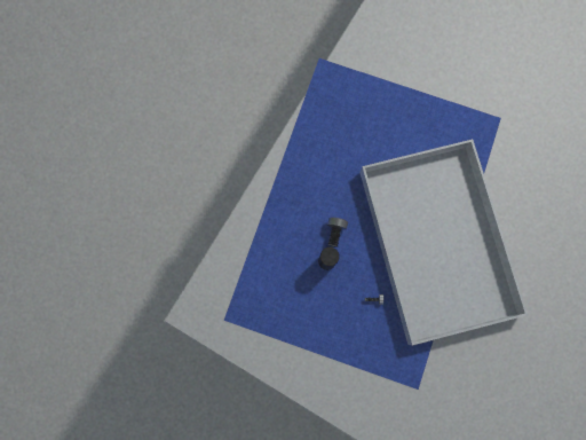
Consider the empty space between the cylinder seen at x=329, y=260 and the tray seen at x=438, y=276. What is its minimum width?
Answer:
~71 millimetres
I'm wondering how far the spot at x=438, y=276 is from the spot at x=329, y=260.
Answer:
~181 millimetres
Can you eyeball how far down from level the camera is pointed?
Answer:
~80°
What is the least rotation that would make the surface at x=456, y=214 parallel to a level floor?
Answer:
~0°
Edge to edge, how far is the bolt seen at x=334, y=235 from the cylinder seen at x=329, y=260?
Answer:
~8 millimetres
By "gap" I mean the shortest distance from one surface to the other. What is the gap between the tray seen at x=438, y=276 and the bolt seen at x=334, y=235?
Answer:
~40 millimetres
